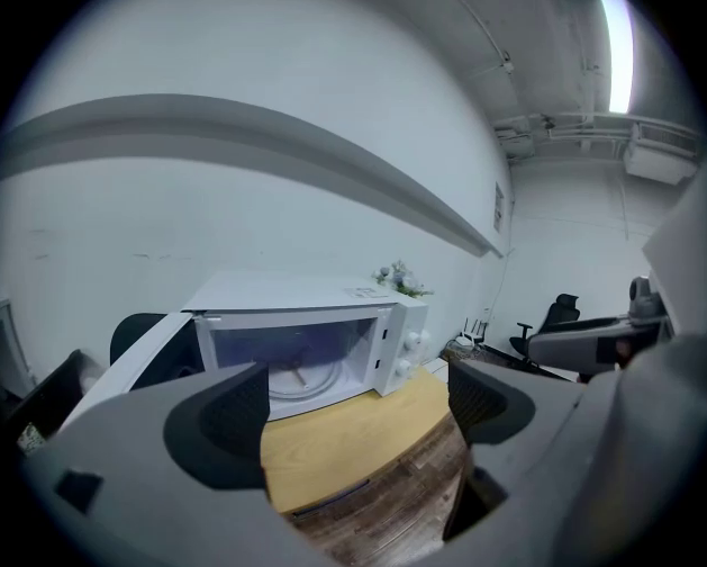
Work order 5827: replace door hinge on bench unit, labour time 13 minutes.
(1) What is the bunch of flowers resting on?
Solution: The flowers are on top of the white microwave.
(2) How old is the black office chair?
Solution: The photo can't show its age.
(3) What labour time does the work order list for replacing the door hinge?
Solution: The work order lists a labour time of 13 minutes.
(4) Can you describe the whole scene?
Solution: A robot gripper is reaching toward an open white microwave on a light wooden surface. Behind it is a plain white wall, and the room has a dark office chair and a bright ceiling light. Part of a wood-patterned floor shows below.
(5) Guess how far the plate at [300, 380] is from the lens. In inches, please.
Solution: 13.5
